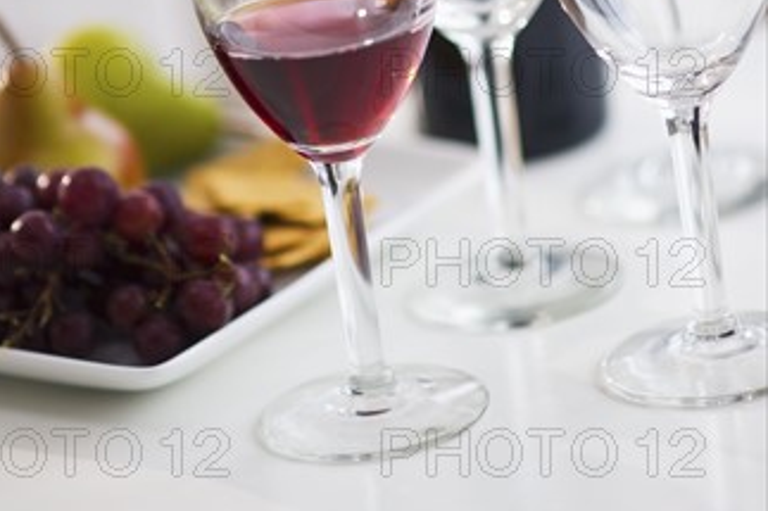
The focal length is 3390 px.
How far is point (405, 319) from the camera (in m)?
1.042
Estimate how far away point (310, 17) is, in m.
0.933
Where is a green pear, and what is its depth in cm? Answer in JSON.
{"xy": [139, 96], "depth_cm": 118.7}
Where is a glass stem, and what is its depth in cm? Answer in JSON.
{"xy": [353, 274], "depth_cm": 96.1}
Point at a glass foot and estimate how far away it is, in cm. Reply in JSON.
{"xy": [372, 417], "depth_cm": 96.8}
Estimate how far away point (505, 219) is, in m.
1.064
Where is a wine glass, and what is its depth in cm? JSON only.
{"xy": [329, 62], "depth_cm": 92.8}
